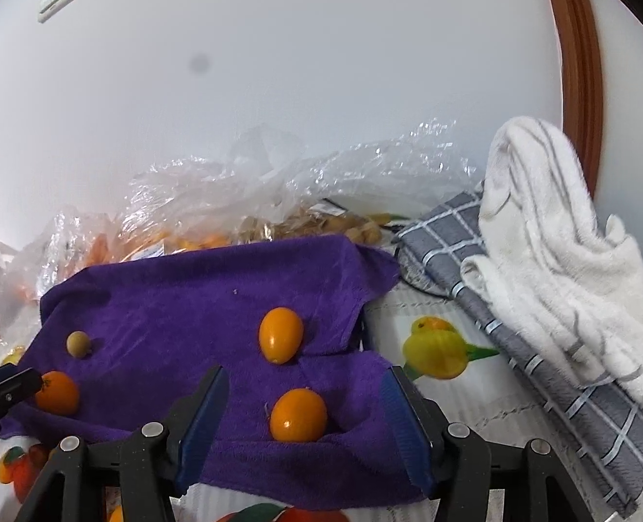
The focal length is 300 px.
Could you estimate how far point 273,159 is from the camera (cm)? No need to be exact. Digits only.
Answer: 31
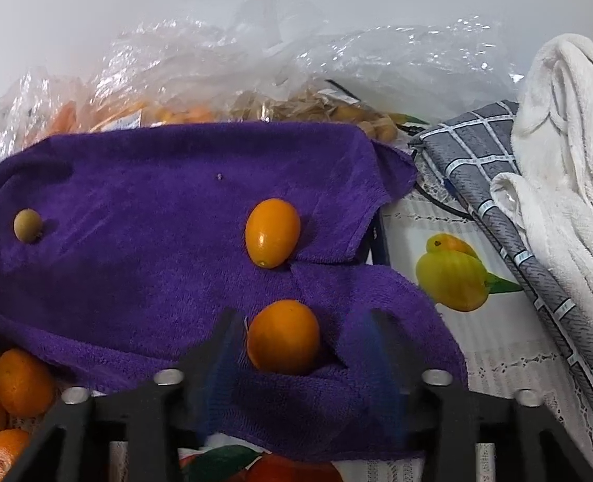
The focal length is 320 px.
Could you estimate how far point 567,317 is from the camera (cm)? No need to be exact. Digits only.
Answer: 13
